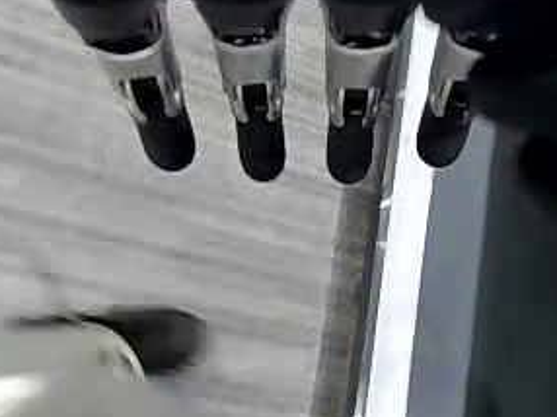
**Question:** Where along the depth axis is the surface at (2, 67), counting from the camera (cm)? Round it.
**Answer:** About 65 cm.

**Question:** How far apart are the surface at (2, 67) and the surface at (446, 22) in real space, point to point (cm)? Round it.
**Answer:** Somewhere around 66 cm.

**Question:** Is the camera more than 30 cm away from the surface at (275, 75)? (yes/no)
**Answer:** no

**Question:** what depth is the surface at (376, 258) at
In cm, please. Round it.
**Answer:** Somewhere near 72 cm.

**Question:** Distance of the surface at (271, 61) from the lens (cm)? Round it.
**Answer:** 18 cm or so.

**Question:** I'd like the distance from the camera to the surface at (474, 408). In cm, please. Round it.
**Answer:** Its depth is about 53 cm.

